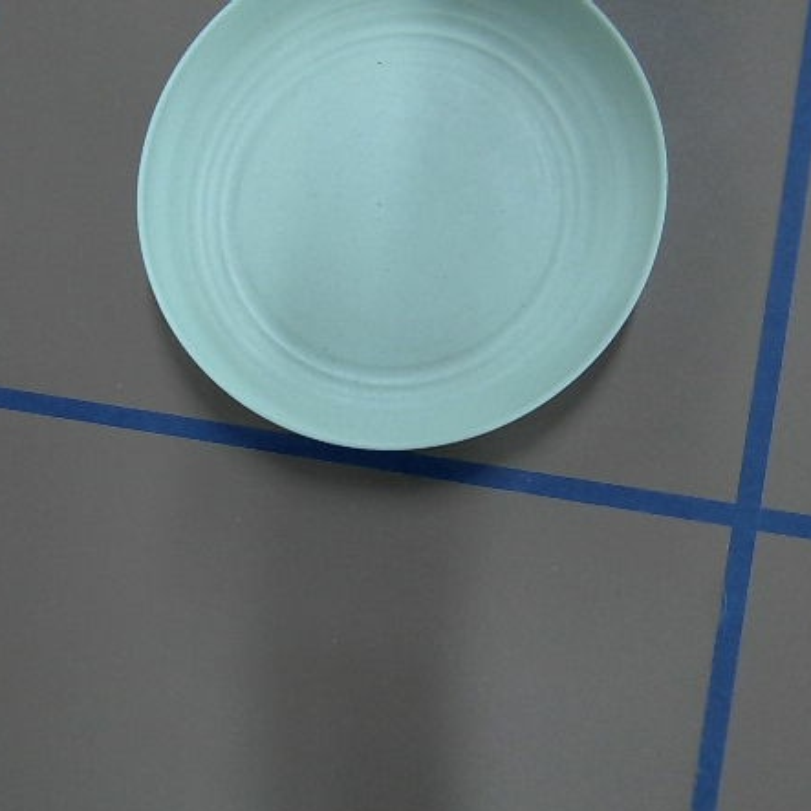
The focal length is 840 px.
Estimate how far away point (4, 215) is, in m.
0.426
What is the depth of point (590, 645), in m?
0.373
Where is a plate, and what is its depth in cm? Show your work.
Location: (401, 196)
Endpoints: (138, 224), (661, 224)
Apparent span = 661 - 138 = 523 px
Physical span ≈ 22.8 cm
Depth = focal length × physical span / apparent span = 840 × 22.8 / 523 = 36.6 cm
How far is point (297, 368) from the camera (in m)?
0.387
